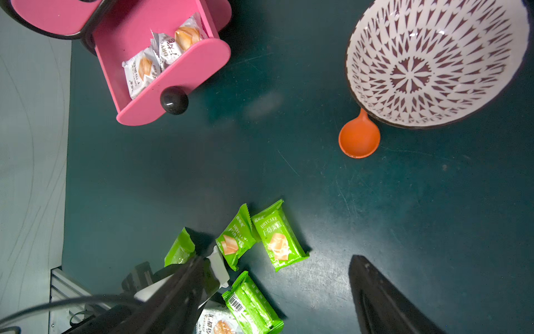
What's the range from the camera to the patterned bowl @ [433, 58]? Tell me briefly.
The patterned bowl @ [433, 58] sits 17.9 cm from the camera.
What gripper opening do I need for the orange scoop @ [359, 138]? Tell me briefly.
The span of the orange scoop @ [359, 138] from edge to edge is 4.5 cm.
